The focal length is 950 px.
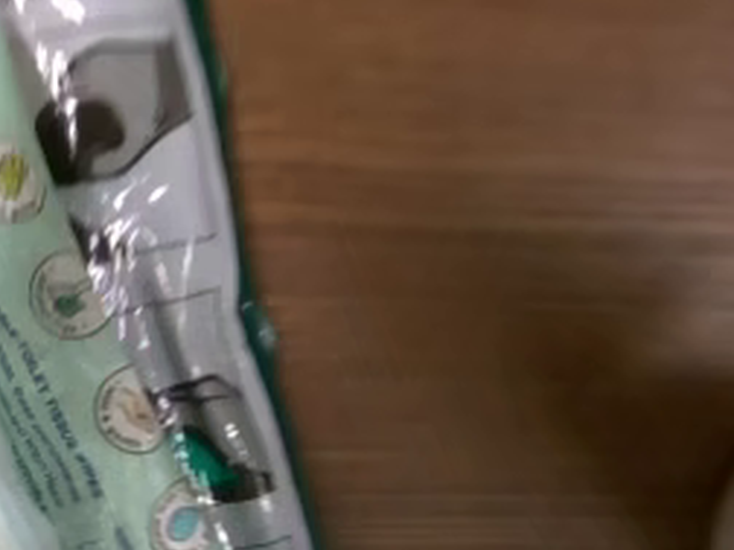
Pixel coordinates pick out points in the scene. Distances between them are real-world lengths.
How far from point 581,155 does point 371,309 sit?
0.051 m

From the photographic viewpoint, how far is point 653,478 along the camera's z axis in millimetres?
212

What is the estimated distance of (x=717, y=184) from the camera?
21.2 cm

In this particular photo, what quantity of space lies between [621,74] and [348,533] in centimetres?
10.5

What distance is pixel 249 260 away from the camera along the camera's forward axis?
0.179m

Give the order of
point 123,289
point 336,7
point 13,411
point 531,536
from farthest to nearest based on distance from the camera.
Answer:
point 531,536, point 336,7, point 123,289, point 13,411

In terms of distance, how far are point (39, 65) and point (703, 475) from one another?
0.520ft

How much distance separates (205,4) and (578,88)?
0.075 metres

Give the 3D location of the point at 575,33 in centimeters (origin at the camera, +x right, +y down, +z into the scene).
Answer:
(3.8, -4.6, 19.9)

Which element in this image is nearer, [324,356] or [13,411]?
[13,411]

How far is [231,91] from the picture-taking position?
17.7cm

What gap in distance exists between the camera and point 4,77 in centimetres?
13.5

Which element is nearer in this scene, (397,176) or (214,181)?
(214,181)

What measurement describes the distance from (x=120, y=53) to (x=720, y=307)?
13.3 centimetres

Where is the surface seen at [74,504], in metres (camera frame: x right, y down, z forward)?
(-0.042, 0.033, 0.129)

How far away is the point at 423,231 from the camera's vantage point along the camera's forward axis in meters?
0.191

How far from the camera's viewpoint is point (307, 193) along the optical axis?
183 mm

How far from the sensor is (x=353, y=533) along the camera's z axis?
7.49 inches

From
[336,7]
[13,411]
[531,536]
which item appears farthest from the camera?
[531,536]

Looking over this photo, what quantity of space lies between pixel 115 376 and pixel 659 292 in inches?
4.80

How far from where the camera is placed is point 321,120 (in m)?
0.183

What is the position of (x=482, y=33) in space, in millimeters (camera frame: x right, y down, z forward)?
(20, -45, 193)

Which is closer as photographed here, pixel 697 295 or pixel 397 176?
pixel 397 176
